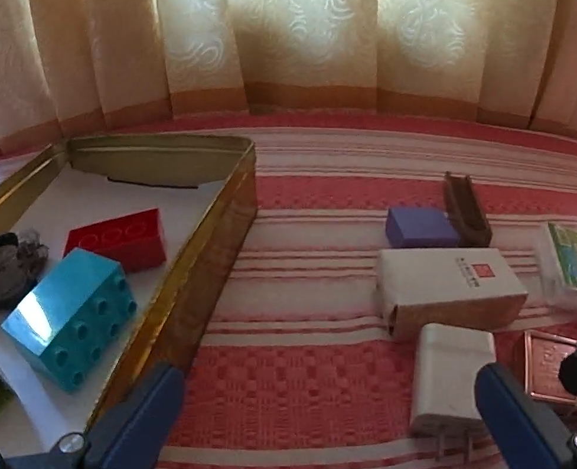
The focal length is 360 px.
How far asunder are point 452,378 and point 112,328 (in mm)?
160

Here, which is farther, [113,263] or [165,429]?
[113,263]

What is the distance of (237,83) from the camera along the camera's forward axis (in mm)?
405

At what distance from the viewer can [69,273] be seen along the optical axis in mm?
158

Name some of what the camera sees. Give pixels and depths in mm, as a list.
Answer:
- teal brick (70, 315): 136 mm
- red brick (117, 238): 201 mm
- gold tin tray (215, 238): 180 mm
- striped bedspread (316, 381): 154 mm

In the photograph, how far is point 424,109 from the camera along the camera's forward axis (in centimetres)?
44.4

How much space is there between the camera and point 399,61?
1.338 ft

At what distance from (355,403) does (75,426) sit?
0.422 ft

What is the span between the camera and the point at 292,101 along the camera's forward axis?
1.432ft

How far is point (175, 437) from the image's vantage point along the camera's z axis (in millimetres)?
131

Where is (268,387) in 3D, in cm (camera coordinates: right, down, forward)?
(-1.0, 6.8, 15.2)

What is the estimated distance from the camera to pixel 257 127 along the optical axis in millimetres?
403

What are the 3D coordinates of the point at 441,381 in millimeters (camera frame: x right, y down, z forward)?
(62, 60, 130)

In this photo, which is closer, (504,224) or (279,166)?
(504,224)

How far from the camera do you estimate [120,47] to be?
350mm

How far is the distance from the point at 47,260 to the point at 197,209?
0.117m

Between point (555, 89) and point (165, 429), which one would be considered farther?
point (555, 89)

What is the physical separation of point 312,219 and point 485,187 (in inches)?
7.05
